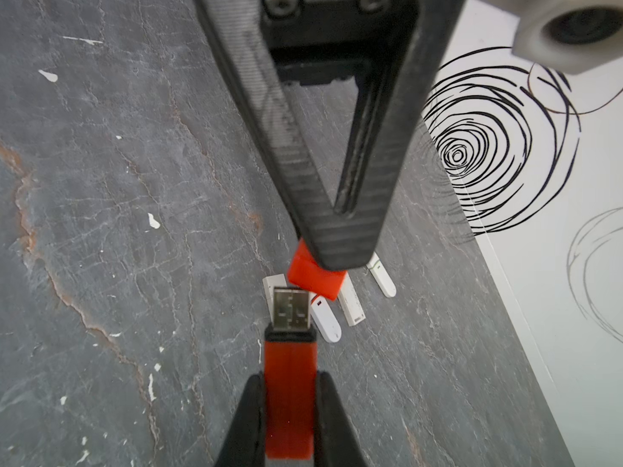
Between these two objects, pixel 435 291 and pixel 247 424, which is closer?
pixel 247 424

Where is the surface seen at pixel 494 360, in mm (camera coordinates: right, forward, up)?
(250, 422, -163)

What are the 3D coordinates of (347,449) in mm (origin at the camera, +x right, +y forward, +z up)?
(7, 64, -43)

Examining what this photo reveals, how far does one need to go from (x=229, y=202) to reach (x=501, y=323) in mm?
461

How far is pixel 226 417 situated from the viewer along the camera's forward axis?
18.3 cm

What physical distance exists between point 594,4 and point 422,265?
32.7cm

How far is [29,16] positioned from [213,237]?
0.20 metres

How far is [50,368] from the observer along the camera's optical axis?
0.451 ft

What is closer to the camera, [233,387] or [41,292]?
[41,292]

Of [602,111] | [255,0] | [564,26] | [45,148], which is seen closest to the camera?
[255,0]

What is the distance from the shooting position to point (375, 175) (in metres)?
0.08

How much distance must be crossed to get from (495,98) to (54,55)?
2.049 feet

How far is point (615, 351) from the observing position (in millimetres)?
460

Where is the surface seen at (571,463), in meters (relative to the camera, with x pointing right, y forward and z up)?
(0.374, 0.457, -0.310)

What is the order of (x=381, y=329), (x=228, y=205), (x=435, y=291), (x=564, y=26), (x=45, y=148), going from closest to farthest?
(x=564, y=26)
(x=45, y=148)
(x=228, y=205)
(x=381, y=329)
(x=435, y=291)

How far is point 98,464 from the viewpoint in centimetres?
13.9

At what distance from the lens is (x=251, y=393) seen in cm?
8.0

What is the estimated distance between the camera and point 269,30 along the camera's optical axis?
68 mm

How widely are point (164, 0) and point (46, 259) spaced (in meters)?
0.26

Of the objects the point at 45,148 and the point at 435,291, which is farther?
the point at 435,291

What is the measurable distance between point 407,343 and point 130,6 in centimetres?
41.0

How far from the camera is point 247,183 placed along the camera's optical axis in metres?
0.26

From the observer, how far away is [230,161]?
25.2cm
